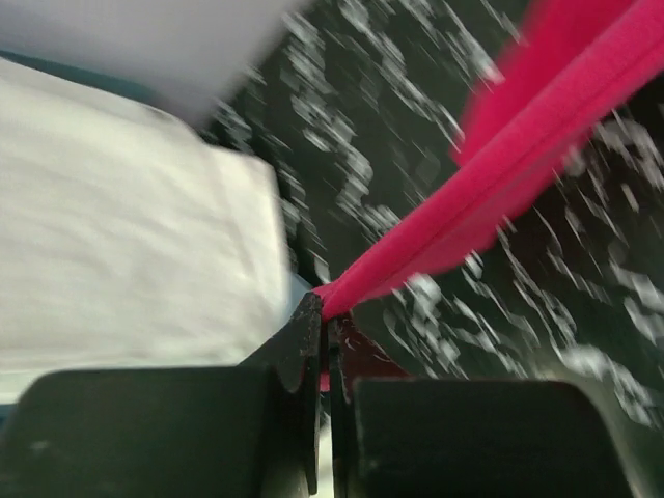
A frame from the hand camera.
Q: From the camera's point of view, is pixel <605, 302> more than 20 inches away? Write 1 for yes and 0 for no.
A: 0
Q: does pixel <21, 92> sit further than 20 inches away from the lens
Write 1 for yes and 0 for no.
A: 0
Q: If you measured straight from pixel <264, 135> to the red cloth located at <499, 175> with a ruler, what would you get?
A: 17.8 inches
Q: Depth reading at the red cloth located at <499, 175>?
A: 5.0 inches
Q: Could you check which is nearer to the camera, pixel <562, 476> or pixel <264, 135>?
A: Pixel <562, 476>
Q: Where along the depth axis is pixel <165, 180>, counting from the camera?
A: 17.2 inches
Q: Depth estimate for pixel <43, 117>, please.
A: 15.0 inches
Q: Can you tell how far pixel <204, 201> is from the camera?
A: 17.8 inches
